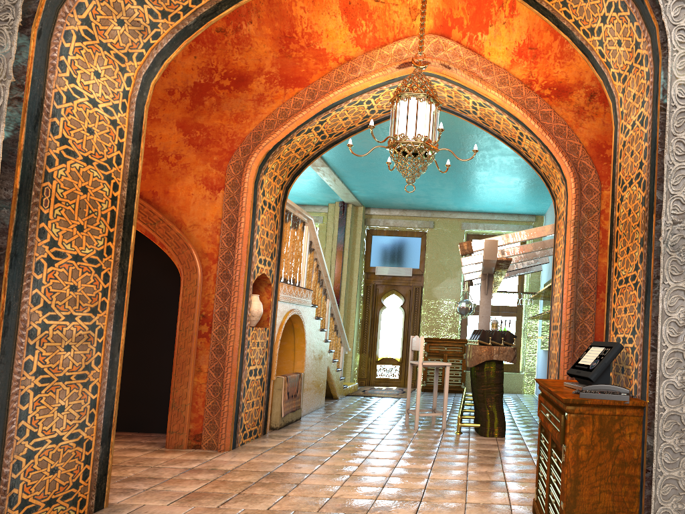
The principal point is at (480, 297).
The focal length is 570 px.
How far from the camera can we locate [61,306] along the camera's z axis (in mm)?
3587

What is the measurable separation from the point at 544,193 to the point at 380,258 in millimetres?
4658

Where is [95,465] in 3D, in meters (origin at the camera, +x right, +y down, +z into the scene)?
(-2.68, 1.18, 4.00)

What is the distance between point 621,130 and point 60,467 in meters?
4.36

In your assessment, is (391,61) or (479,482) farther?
(391,61)

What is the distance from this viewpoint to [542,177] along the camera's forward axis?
752cm

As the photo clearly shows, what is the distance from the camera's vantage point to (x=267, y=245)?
7.00 meters

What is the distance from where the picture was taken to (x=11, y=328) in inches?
126

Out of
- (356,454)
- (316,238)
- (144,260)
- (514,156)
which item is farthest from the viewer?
(514,156)

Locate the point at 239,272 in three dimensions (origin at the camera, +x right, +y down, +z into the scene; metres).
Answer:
(-2.65, -0.28, 6.27)

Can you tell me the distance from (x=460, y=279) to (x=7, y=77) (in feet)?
37.0

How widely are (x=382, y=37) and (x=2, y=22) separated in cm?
385

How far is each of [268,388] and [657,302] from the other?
18.6ft

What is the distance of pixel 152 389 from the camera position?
7.05 m

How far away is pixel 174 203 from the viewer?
6.40 metres

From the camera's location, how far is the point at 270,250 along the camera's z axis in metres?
7.09

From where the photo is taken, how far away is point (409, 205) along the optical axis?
13806 mm

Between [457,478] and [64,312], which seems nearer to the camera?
[64,312]

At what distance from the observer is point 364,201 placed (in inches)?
535

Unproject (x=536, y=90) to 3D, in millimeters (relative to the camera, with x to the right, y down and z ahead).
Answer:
(602, -2366, 6510)

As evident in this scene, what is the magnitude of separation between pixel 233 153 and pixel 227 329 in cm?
198

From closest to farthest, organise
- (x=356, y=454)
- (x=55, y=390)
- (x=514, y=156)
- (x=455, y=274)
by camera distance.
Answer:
(x=55, y=390), (x=356, y=454), (x=514, y=156), (x=455, y=274)

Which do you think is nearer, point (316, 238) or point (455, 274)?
point (316, 238)
